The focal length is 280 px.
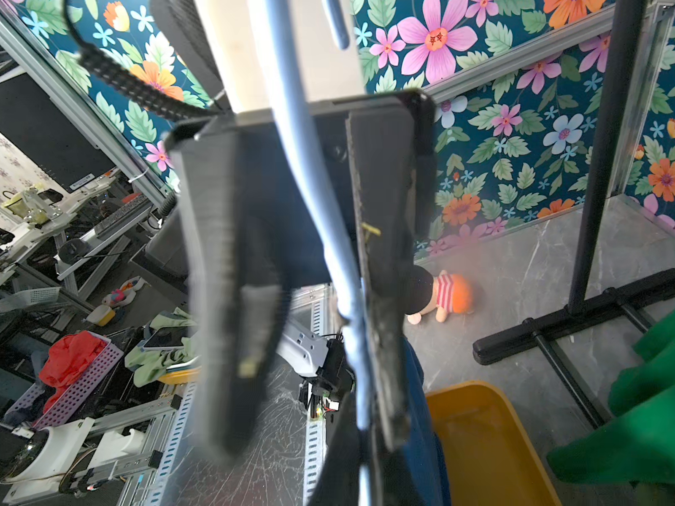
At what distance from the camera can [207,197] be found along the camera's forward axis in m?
0.08

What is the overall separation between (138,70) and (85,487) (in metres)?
0.89

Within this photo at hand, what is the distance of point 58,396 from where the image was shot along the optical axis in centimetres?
117.7

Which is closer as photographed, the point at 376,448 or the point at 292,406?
the point at 376,448

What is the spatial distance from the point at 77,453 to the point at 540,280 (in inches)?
48.76

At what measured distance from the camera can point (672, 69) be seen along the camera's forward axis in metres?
0.47

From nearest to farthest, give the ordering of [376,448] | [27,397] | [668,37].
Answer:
1. [376,448]
2. [668,37]
3. [27,397]

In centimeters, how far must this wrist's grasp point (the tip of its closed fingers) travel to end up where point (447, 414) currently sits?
50.3

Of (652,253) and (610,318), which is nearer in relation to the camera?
(610,318)

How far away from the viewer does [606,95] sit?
0.875ft

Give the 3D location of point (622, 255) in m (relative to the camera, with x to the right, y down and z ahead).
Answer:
(0.616, 0.005, 0.569)

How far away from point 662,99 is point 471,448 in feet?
2.35

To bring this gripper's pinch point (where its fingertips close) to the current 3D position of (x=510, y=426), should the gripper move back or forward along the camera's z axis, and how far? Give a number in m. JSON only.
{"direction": "forward", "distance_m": 0.334}

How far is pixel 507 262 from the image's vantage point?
0.67m

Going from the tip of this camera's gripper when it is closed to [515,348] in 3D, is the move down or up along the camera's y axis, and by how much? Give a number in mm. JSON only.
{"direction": "down", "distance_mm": 125}

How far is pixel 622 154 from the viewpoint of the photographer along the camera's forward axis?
1.991 ft

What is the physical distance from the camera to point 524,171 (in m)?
0.68

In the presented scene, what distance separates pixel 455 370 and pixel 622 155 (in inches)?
23.83

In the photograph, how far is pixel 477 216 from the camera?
29.84 inches

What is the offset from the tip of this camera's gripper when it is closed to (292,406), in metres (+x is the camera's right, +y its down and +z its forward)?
(-0.106, 0.277, 0.566)

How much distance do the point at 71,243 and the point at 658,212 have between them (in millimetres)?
1478

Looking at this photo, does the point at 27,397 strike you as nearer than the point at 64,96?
No

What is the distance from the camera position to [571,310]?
49.1 cm

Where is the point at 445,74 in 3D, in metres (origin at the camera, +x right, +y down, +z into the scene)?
(0.210, -0.322, 0.527)

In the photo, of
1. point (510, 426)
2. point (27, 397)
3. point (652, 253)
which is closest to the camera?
point (510, 426)

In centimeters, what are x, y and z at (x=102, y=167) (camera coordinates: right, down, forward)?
(-58.0, -20.0, 74.0)

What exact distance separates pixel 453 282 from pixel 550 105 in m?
0.41
